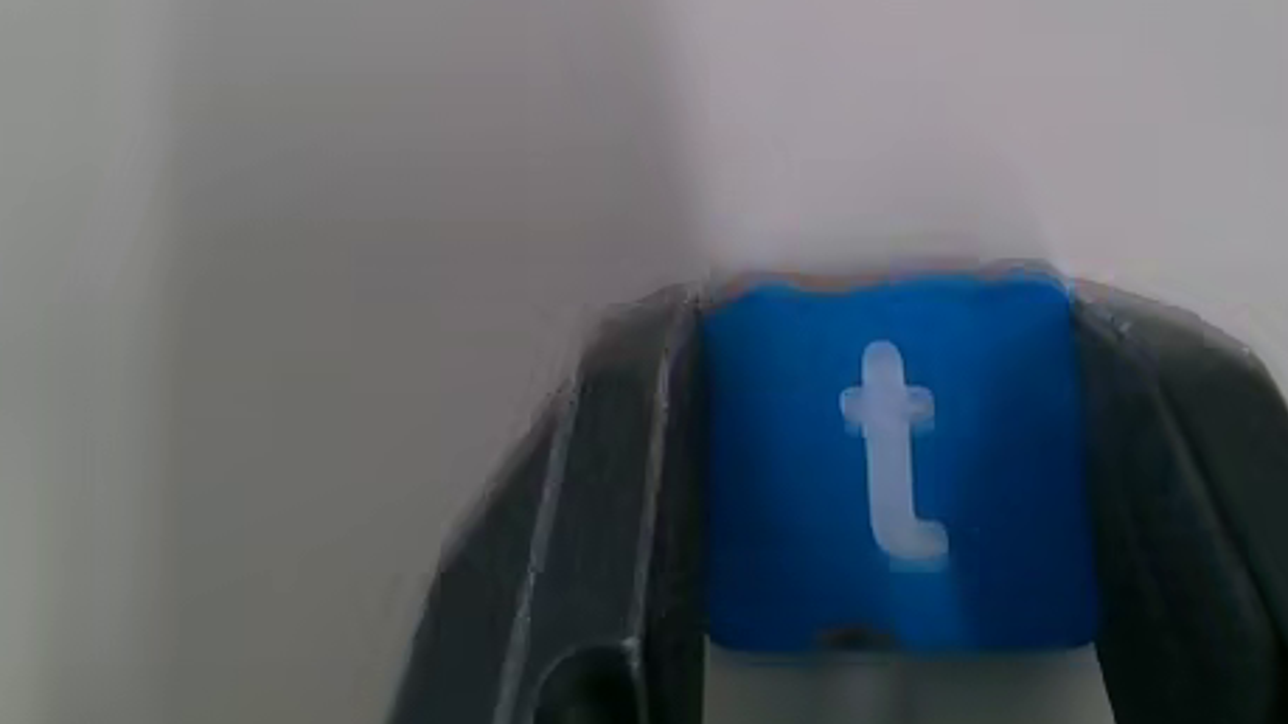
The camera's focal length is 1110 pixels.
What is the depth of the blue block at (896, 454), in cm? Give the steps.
Physical size: about 3.1 cm
Opposite edges: (891, 283), (903, 647)
Apparent size = sqrt((903 - 891)^2 + (647 - 283)^2) = 364 px
Depth = focal length * physical size / apparent size = 1110 * 3.1 / 364 = 9.5 cm
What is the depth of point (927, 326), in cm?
9.6
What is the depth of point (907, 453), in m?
0.092
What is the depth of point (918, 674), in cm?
8.8
